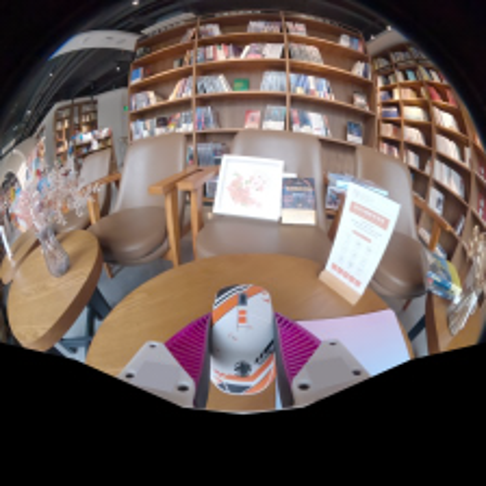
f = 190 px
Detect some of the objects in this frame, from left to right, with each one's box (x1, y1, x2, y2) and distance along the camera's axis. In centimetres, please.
1. brown leather chair: [54, 148, 113, 232], 93.8 cm
2. round wooden side table: [87, 254, 388, 410], 32.3 cm
3. brown leather chair: [89, 132, 187, 267], 79.5 cm
4. brown leather chair: [195, 130, 330, 265], 80.1 cm
5. white framed picture: [213, 154, 284, 221], 81.9 cm
6. green book: [234, 78, 250, 91], 135.2 cm
7. dark book: [282, 178, 317, 226], 78.6 cm
8. white menu sign: [319, 182, 399, 304], 26.7 cm
9. dark book: [347, 122, 362, 143], 134.0 cm

